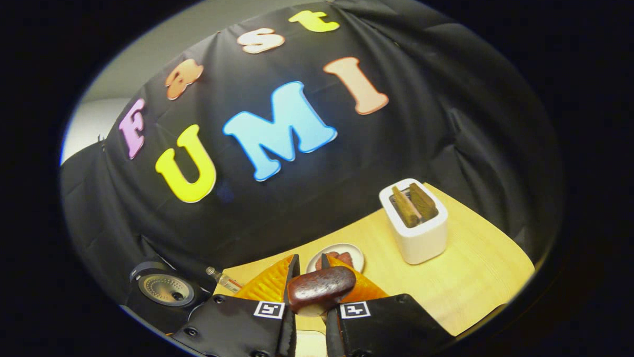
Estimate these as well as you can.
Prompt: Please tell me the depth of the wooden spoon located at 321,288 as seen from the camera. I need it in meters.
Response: Maybe 0.059 meters.

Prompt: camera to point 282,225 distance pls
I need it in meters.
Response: 0.747 meters or so.

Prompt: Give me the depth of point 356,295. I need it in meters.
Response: It's about 0.068 meters away.

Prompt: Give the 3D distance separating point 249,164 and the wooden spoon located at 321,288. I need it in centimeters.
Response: About 66.9 centimeters, straight-line.

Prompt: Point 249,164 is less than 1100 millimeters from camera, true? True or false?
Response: true

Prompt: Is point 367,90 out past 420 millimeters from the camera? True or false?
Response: true

